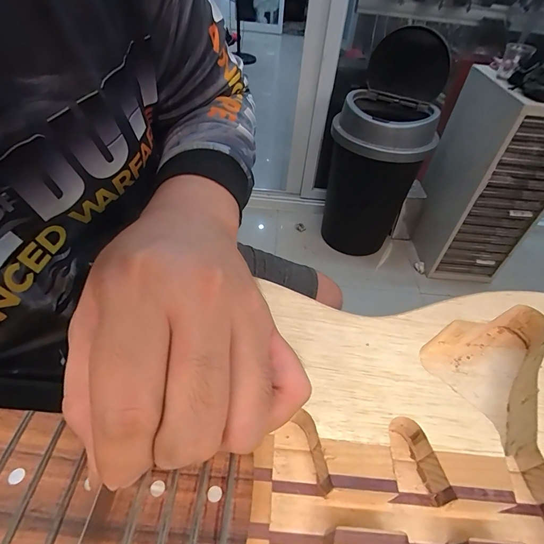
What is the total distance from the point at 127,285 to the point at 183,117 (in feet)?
0.825

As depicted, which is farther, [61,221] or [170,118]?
[170,118]

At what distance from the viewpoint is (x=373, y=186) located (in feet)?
4.194

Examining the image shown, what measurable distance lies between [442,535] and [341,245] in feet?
4.666

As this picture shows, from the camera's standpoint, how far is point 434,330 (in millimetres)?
231

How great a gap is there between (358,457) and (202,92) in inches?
12.40

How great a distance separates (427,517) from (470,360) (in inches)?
4.79

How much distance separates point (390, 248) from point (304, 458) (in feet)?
5.171

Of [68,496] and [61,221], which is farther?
[61,221]

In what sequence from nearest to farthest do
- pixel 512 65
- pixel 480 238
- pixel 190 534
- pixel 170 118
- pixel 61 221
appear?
pixel 190 534 < pixel 61 221 < pixel 170 118 < pixel 512 65 < pixel 480 238

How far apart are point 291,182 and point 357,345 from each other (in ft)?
5.066

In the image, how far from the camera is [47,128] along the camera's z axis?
0.676 ft

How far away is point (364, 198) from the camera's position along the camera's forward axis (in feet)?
4.397

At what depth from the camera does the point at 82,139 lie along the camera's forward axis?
8.78 inches

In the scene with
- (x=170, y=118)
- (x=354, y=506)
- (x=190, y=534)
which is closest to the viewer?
(x=190, y=534)

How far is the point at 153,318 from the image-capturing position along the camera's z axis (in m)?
0.112

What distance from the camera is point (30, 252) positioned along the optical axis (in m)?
0.231

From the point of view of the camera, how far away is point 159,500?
0.138m

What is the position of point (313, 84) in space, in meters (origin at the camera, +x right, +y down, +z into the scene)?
(0.161, -0.727, 1.288)

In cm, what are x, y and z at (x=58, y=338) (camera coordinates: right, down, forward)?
(-16.6, 5.2, 26.0)

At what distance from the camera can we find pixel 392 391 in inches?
7.62

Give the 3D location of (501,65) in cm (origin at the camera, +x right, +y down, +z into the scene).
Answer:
(73.2, -66.0, 106.1)

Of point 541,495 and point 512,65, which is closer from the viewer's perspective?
point 541,495
